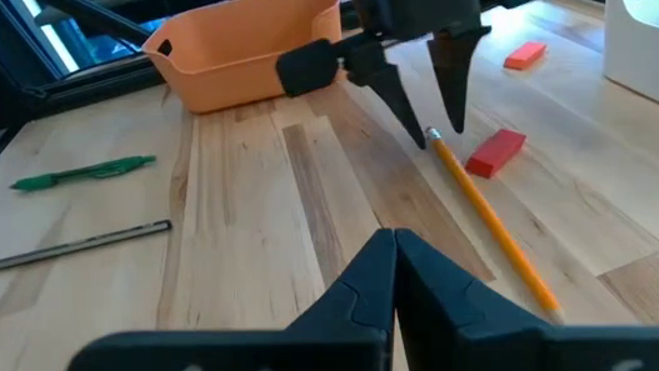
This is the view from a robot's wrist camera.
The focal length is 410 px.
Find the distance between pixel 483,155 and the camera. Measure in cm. 27.7 centimetres
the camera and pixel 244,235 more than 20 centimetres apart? Yes
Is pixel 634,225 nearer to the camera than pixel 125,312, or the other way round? Pixel 634,225
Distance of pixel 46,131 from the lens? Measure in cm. 51.1 centimetres
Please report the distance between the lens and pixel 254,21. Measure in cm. 50.9 centimetres
